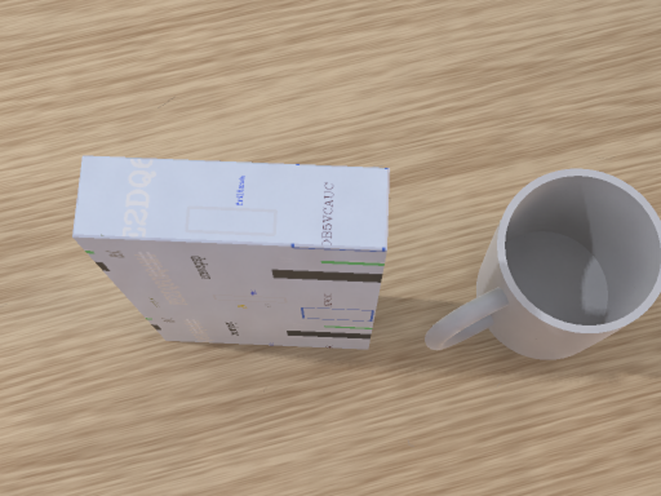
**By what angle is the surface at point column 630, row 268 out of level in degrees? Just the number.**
88

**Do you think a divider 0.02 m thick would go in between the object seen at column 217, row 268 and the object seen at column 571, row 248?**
yes

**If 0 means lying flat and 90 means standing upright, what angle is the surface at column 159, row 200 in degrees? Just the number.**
0

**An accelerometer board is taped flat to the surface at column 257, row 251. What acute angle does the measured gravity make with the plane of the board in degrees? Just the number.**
0

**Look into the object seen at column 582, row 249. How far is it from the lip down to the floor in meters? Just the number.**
0.08

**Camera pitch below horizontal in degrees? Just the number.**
74

